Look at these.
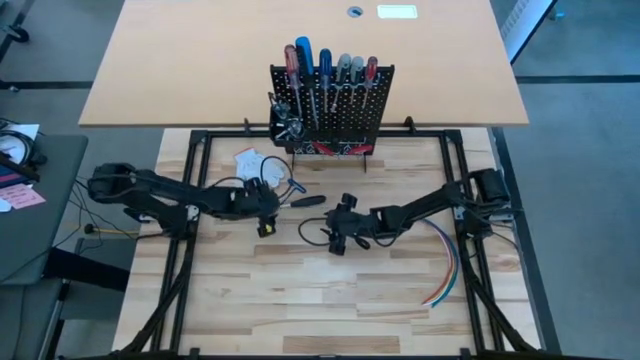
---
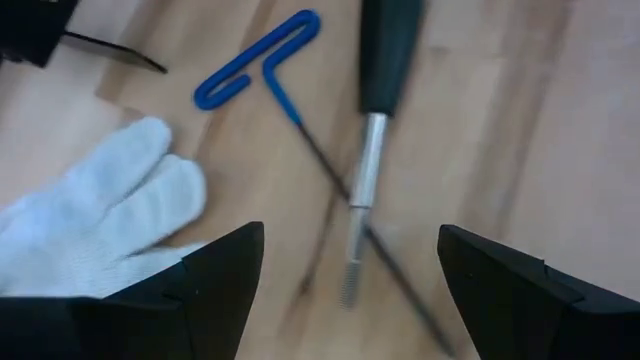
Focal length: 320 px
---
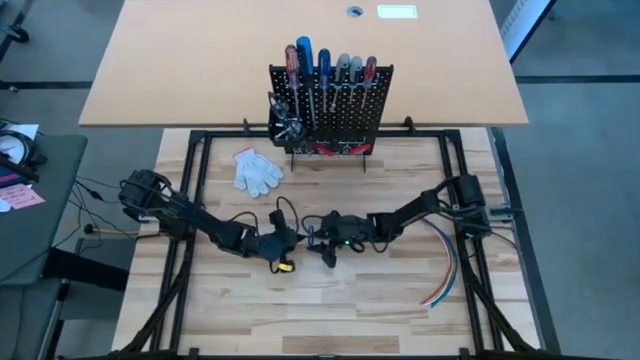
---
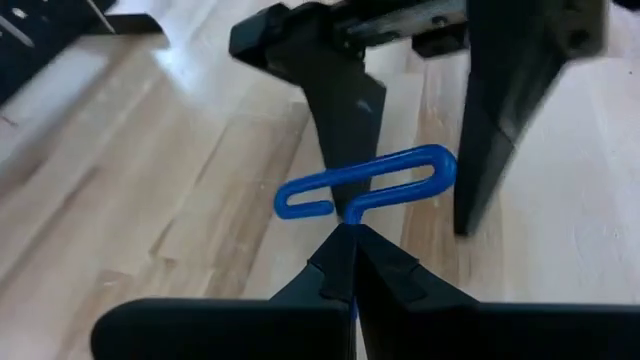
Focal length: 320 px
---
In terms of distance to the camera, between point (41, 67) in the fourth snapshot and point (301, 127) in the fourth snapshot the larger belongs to point (41, 67) in the fourth snapshot.
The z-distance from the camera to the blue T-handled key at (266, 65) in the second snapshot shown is 7 inches.
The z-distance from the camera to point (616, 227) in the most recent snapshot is 6 inches.
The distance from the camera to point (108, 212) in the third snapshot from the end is 6 inches.
